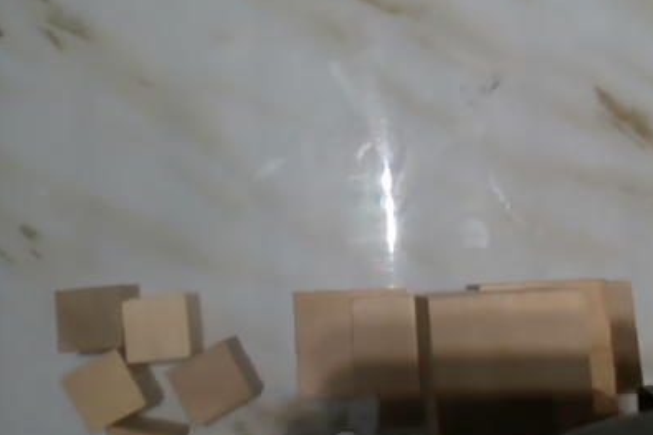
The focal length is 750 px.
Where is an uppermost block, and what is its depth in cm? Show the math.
Position in the image: (90, 321)
Edge pixels: (96, 288), (100, 349)
Span in pixels = √((100 − 96)² + (349 − 288)²) = 61 px
True span ≈ 2.8 cm
Depth = focal length × true span / span in pixels = 750 × 2.8 / 61 = 34.4 cm
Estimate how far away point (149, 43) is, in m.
0.379
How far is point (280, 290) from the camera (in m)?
0.372
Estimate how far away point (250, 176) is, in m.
0.376
